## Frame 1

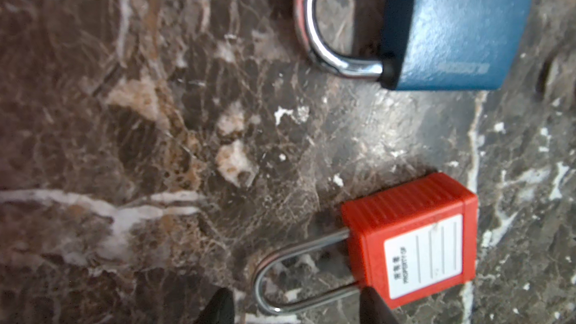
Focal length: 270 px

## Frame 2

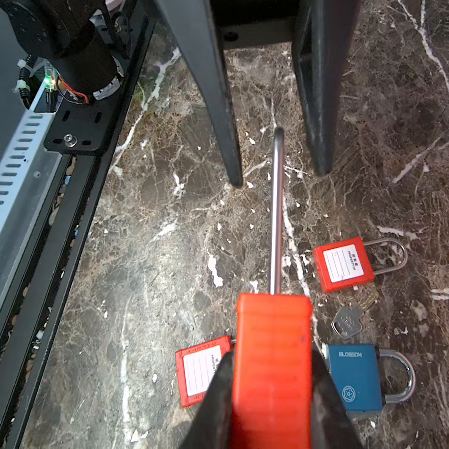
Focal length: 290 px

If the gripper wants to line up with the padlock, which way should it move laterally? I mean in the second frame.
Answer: Right.
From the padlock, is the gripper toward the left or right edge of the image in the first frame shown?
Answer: Left.
